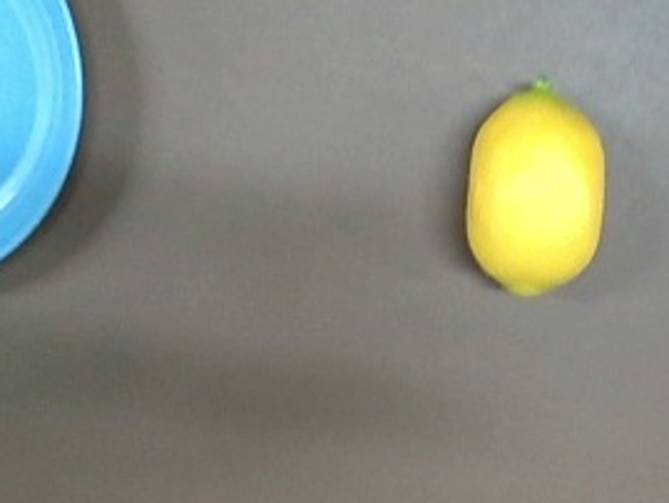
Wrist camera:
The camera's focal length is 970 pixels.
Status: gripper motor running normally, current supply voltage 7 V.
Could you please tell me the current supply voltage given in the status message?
7 V
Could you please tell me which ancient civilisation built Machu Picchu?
The Inca
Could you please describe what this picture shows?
A yellow lemon with green tips lies on a plain grey surface, with part of a round blue object visible at the left edge.
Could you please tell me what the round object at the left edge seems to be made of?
Plastic, by the look of it
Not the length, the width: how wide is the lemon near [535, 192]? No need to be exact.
roughly 6 cm
